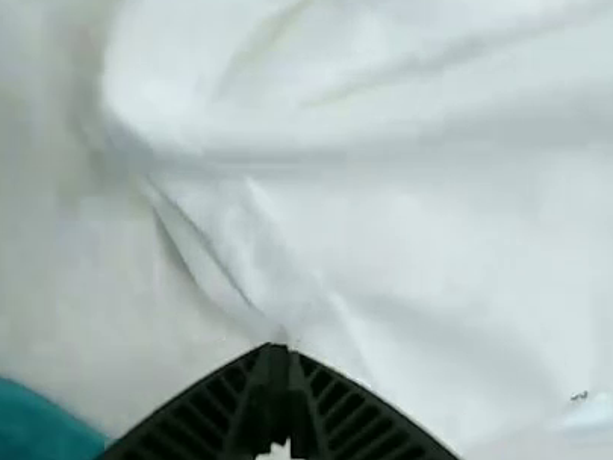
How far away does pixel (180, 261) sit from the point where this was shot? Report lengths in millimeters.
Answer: 177 mm
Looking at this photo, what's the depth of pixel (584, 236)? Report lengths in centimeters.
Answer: 17.5 cm
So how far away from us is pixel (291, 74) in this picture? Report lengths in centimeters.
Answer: 16.2 cm
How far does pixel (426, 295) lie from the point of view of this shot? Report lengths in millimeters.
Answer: 178 mm
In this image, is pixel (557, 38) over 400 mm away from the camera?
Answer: no
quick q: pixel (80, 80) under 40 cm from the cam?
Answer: yes
